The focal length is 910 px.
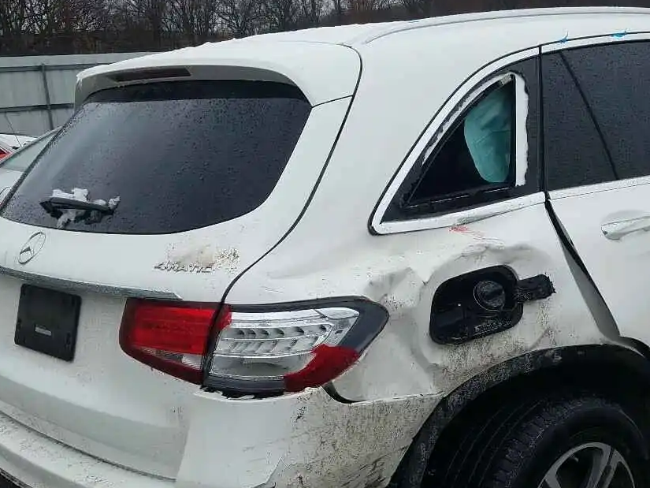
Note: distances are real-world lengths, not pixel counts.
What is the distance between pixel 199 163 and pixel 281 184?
282 millimetres

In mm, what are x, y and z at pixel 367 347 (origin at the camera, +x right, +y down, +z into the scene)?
(93, 224, 1970)

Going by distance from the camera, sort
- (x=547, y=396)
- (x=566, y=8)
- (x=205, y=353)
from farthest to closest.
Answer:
1. (x=566, y=8)
2. (x=547, y=396)
3. (x=205, y=353)

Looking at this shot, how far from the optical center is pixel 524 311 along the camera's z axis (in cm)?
225

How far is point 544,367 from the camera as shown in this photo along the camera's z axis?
2.29m

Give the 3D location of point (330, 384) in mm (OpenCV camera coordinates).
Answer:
(12, 299, 1938)

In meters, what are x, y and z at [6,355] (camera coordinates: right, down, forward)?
(-0.87, 0.31, 2.62)

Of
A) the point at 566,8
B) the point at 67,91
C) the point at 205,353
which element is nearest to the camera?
the point at 205,353

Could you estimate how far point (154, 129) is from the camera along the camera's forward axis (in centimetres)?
254

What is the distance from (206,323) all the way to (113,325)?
1.04 feet

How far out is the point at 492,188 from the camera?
2.35 meters

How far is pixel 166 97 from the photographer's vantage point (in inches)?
103

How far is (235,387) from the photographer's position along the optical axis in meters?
1.94

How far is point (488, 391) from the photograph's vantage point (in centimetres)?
224

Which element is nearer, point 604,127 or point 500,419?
point 500,419

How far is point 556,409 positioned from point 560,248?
42 centimetres

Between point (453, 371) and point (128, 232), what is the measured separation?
0.86m

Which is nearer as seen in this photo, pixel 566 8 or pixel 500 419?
pixel 500 419

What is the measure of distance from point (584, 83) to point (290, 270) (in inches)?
47.7

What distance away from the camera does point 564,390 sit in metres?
2.39

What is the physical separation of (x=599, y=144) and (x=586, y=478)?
0.96 metres

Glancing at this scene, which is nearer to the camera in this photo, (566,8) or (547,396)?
(547,396)

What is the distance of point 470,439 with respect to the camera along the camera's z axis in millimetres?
2216
